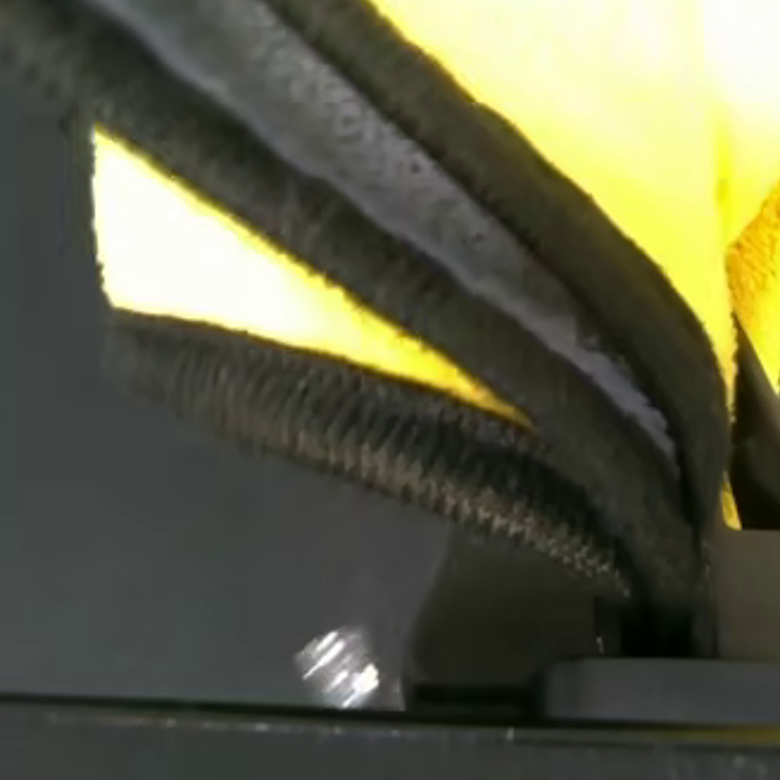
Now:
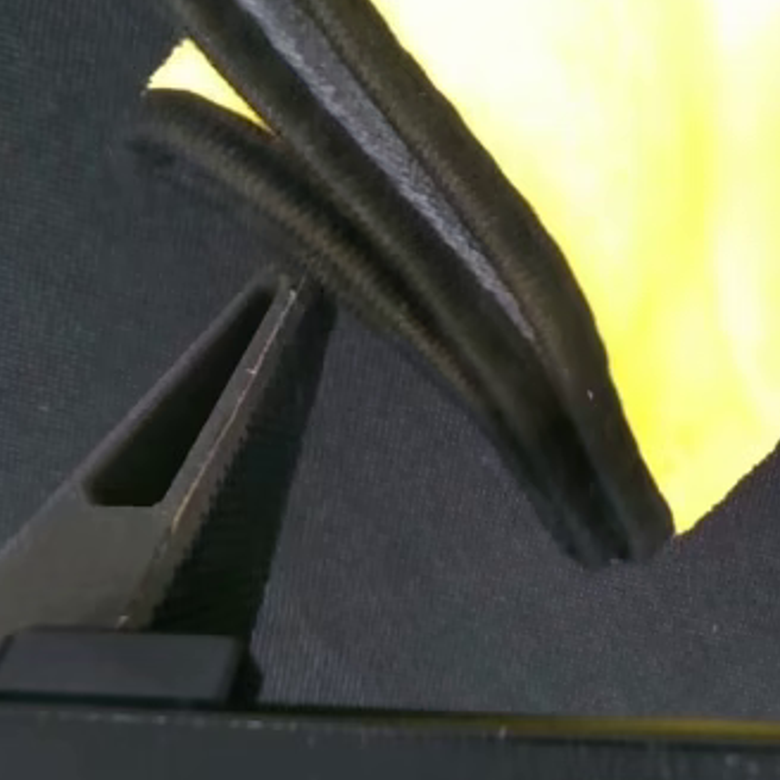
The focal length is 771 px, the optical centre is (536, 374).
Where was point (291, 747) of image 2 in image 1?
on the gripper
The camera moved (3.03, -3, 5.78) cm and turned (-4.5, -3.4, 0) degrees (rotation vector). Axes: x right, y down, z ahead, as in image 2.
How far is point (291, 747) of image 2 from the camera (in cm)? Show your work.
Match in image 1: it moves with the camera, so can't triangulate
Estimated depth ≈ 5.1 cm
